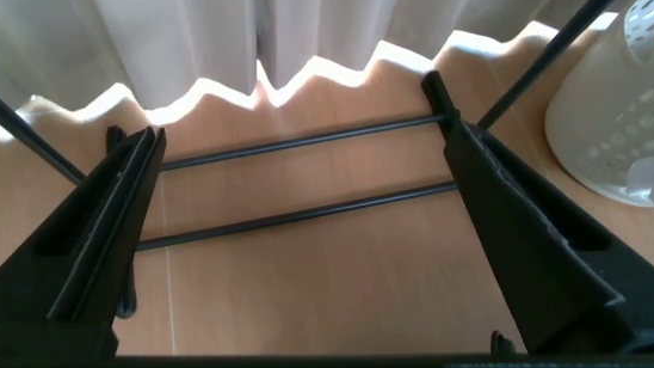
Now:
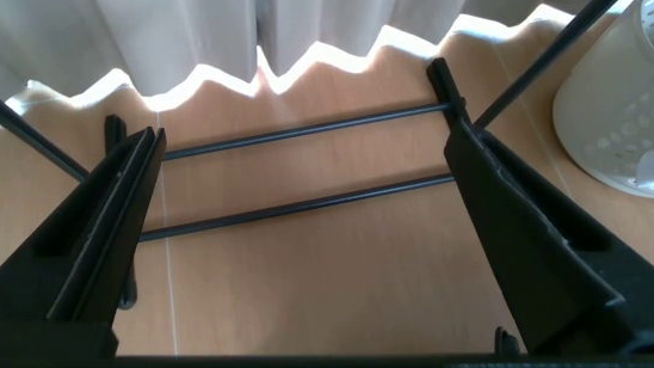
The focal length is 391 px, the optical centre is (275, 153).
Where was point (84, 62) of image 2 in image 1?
[87, 75]
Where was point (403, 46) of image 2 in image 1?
[399, 60]
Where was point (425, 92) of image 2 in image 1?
[420, 105]
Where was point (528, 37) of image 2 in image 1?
[519, 53]
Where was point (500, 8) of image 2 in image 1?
[493, 25]
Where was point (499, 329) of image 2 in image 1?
[495, 333]
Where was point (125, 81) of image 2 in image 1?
[127, 95]
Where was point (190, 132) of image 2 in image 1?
[190, 143]
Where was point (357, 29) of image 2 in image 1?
[354, 43]
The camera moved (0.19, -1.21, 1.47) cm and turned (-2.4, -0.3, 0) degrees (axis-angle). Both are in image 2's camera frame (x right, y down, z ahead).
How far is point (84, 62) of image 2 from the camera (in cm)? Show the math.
In image 1: (87, 75)
Lens distortion: small
Corrected for the turn = (87, 75) rotated by (2.4, 0.3, 0) degrees = (88, 58)
Disparity in x = 88 - 84 = 4 px, too small to triangulate
Estimated depth: about 83.4 cm
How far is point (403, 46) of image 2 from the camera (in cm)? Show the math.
In image 1: (399, 60)
Lens distortion: small
Corrected for the turn = (399, 60) rotated by (2.4, 0.3, 0) degrees = (403, 42)
Disparity in y = 42 - 46 = -4 px, too small to triangulate
Estimated depth: about 96.3 cm
